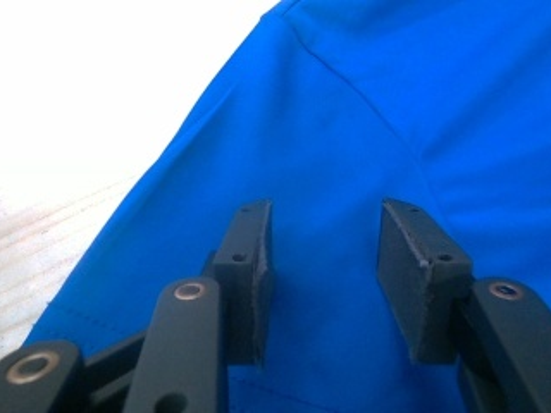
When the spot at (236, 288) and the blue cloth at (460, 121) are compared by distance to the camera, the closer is the spot at (236, 288).
